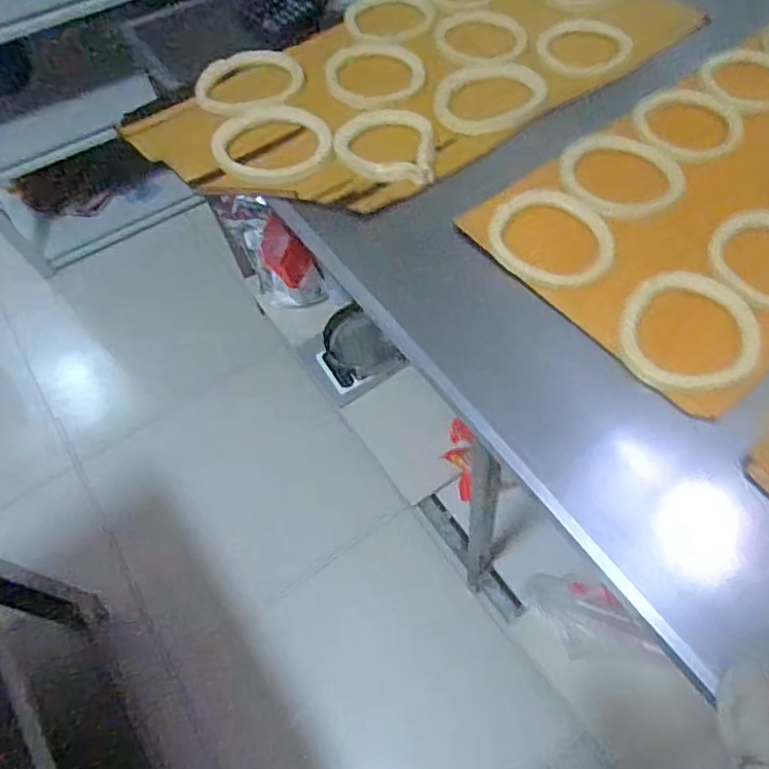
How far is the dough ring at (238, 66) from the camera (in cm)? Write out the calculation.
Opposite edges: (195, 96), (302, 68)
Physical span: about 18.2 cm
Apparent span = sqrt((302 - 195)^2 + (96 - 68)^2) = 111 px
Focal length: about 590 px
Depth = focal length * physical span / apparent span = 590 * 18.2 / 111 = 96.7 cm
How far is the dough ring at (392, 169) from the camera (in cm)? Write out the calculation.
Opposite edges: (333, 148), (435, 148)
Physical span: about 14.6 cm
Apparent span = 435 - 333 = 102 px
Depth = focal length * physical span / apparent span = 590 * 14.6 / 102 = 84.5 cm
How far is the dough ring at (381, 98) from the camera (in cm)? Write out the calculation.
Opposite edges: (325, 84), (425, 67)
Physical span: about 16.9 cm
Apparent span = sqrt((425 - 325)^2 + (84 - 67)^2) = 101 px
Depth = focal length * physical span / apparent span = 590 * 16.9 / 101 = 98.7 cm
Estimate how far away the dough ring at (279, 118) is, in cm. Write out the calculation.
Opposite edges: (212, 153), (332, 138)
Physical span: about 17.8 cm
Apparent span = sqrt((332 - 212)^2 + (153 - 138)^2) = 121 px
Depth = focal length * physical span / apparent span = 590 * 17.8 / 121 = 86.8 cm
